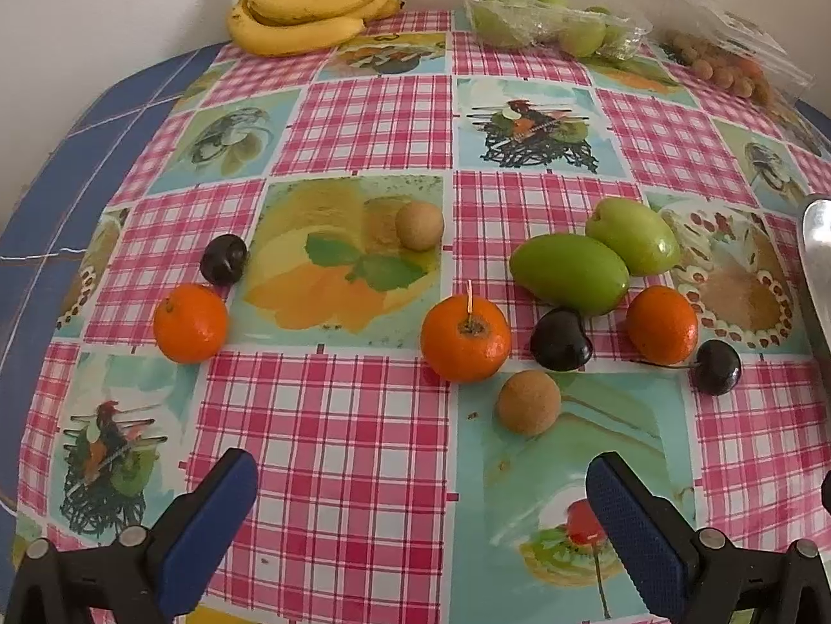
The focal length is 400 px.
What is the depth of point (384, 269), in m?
0.20
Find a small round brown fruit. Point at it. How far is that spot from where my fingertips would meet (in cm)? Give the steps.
Where the fingertips would meet: at (418, 438), depth ≈ 13.1 cm
Small round brown fruit: at (528, 406), depth ≈ 14.8 cm
Ahead = object depth - fingertip depth = 14.8 - 13.1 = 1.7 cm
Right of the fingertips ≈ 4.3 cm
Down from the fingertips ≈ -0.7 cm
Total distance = sqrt(ahead^2 + right^2 + down^2) = sqrt(1.7^2 + 4.3^2 + (-0.7)^2) = 4.7 cm
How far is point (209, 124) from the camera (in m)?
0.28
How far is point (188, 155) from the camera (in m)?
0.27
